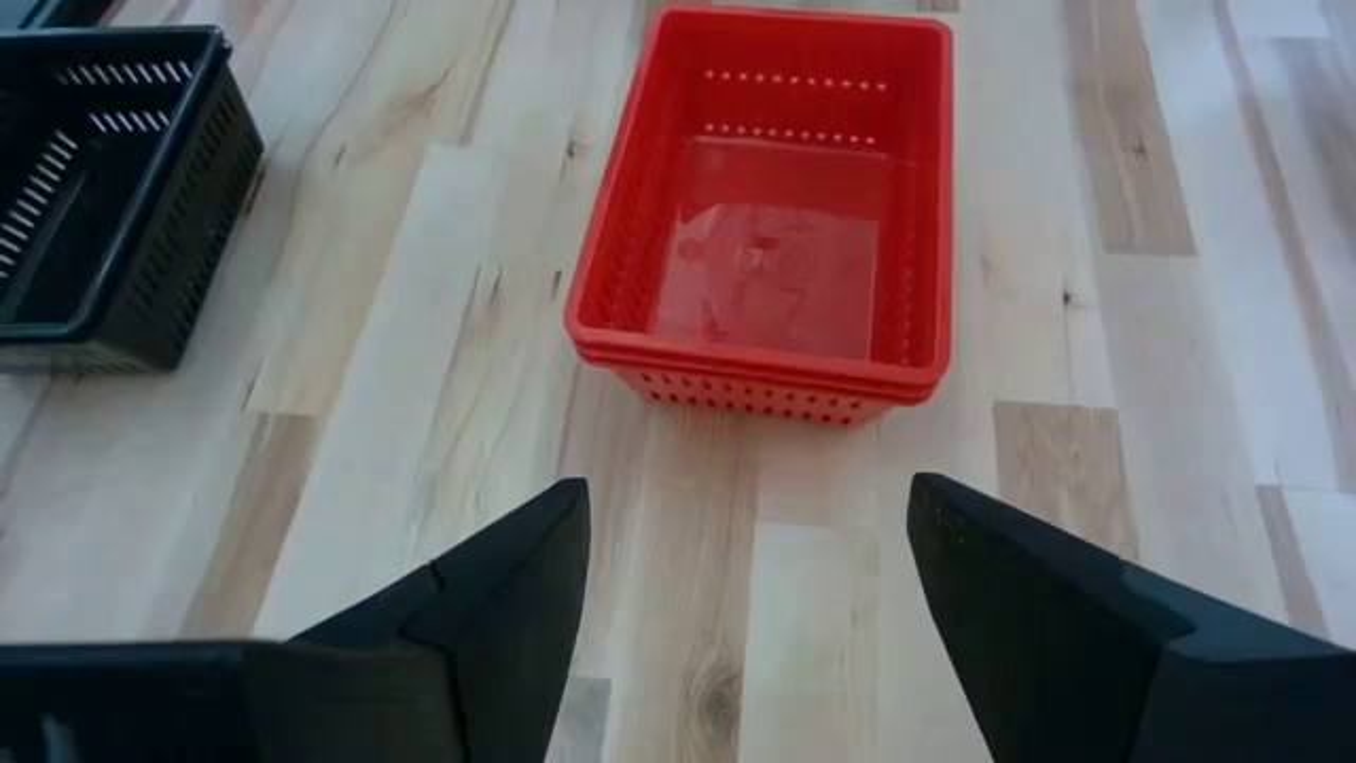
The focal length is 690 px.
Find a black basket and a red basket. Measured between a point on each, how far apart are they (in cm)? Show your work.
Black basket: pixel (130, 136), depth ≈ 33.6 cm
Red basket: pixel (759, 306), depth ≈ 28.5 cm
Difference in the image plane ≈ 31.8 cm
Depth difference = 33.6 - 28.5 = 5.1 cm
Straight-line distance = √(difference in the image plane² + depth difference²) = √(31.8² + 5.1²) = 32.2 cm
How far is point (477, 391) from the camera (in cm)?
28.3
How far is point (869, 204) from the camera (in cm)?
30.0
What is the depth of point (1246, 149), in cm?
31.4
